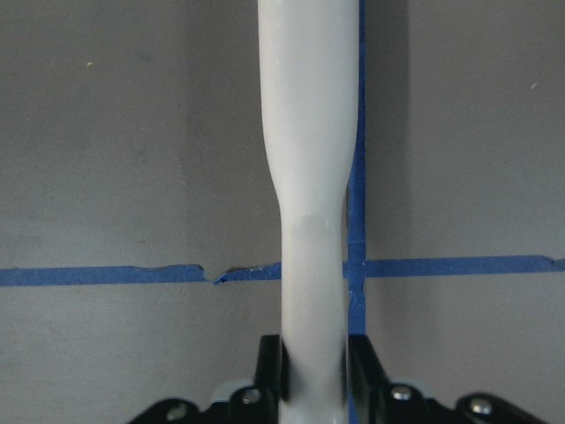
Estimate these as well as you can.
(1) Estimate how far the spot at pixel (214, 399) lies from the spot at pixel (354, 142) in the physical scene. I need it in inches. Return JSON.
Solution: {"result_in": 6.2}
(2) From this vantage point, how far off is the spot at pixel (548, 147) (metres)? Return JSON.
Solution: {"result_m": 0.214}
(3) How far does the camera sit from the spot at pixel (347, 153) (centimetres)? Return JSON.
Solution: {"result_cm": 16.5}
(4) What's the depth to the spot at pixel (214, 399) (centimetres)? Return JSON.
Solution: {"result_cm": 22.6}
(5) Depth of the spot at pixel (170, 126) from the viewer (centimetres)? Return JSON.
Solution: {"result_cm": 21.3}
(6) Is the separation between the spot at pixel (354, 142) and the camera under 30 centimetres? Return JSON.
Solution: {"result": true}
